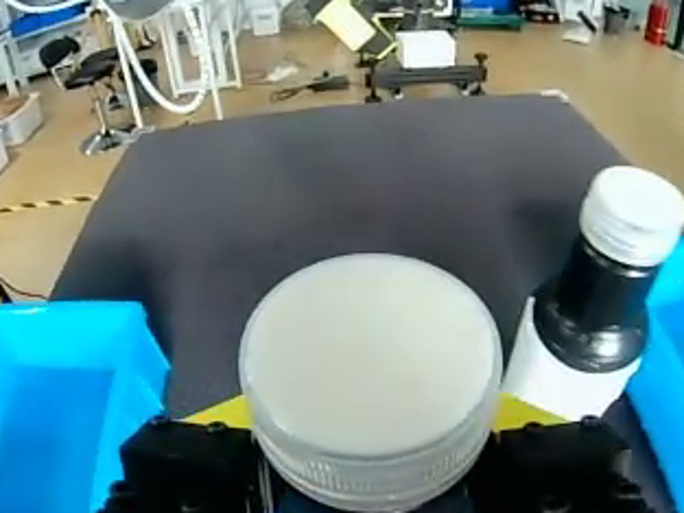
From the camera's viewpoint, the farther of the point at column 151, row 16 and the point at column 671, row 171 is the point at column 671, row 171.
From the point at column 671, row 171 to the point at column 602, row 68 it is 141 centimeters.
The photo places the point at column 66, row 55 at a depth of 222 centimeters.
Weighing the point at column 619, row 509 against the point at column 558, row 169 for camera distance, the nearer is the point at column 619, row 509.
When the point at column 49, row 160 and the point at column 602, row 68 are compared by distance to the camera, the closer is the point at column 49, row 160.
